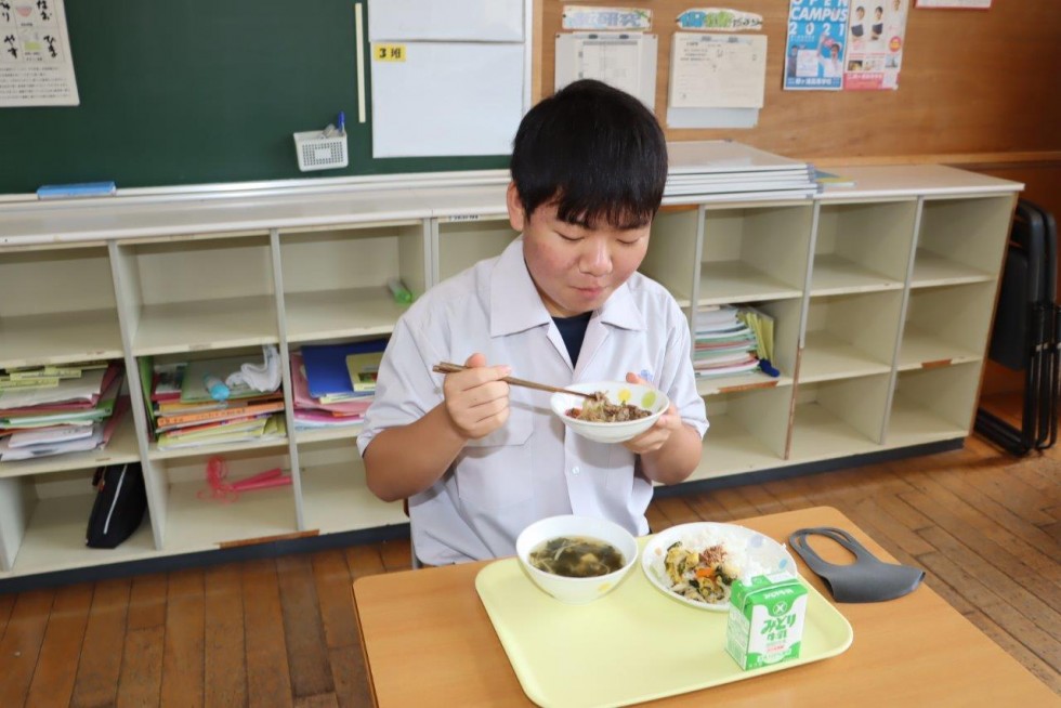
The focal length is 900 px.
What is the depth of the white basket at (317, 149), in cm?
254.5
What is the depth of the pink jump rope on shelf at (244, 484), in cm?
283.2
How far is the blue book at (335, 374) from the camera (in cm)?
268.8
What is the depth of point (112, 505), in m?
2.510
